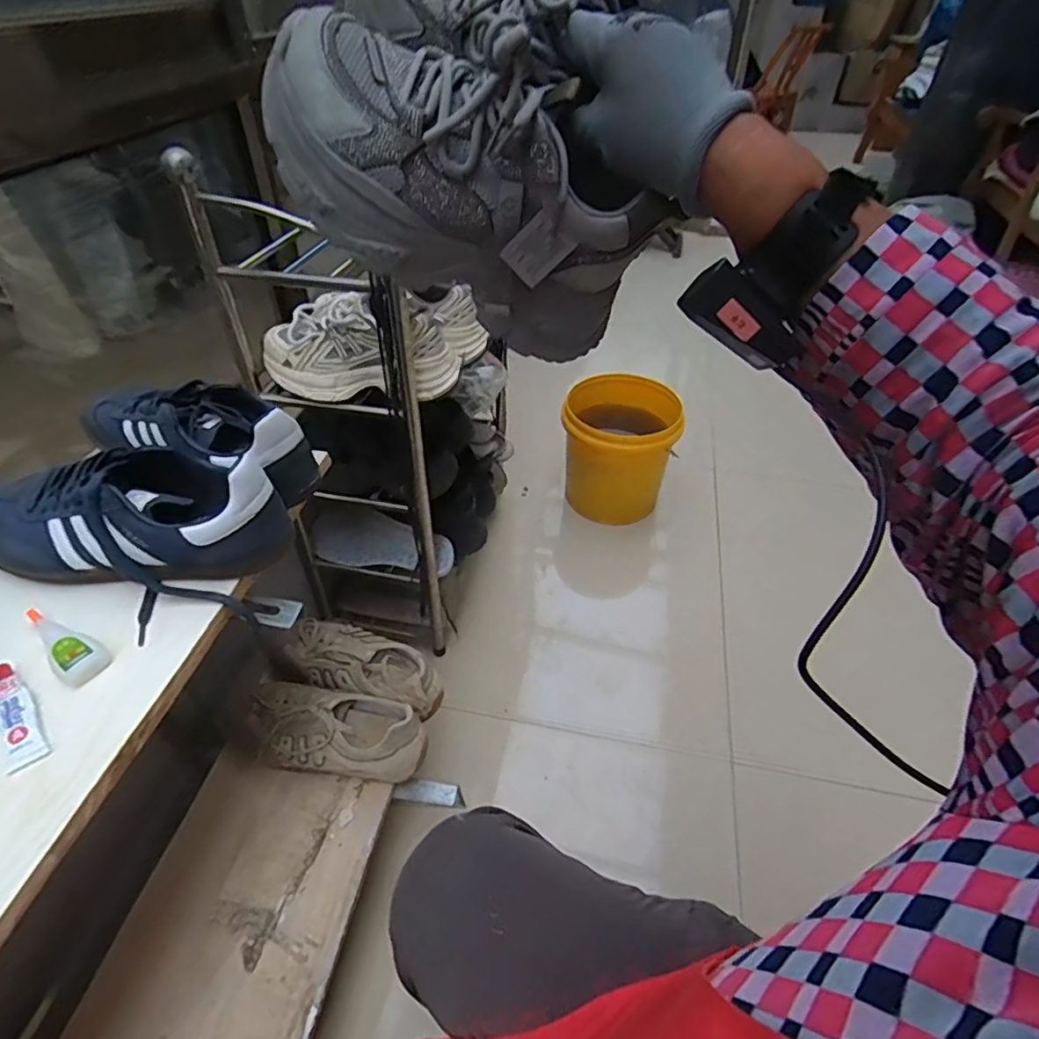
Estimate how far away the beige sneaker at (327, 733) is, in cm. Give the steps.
Opposite edges: (249, 719), (426, 749)
Physical size parallel to the image plane ≈ 23.7 cm
Apparent size = √((426 − 249)² + (749 − 719)²) = 180 px
Focal length ≈ 590 px
Depth = focal length × physical size ÷ apparent size = 590 × 23.7 ÷ 180 = 77.7 cm
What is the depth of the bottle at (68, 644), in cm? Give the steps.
Opposite edges: (31, 608), (90, 681)
Physical size parallel to the image plane ≈ 7.3 cm
Apparent size = √((90 − 31)² + (681 − 608)²) = 94 px
Depth = focal length × physical size ÷ apparent size = 590 × 7.3 ÷ 94 = 45.8 cm
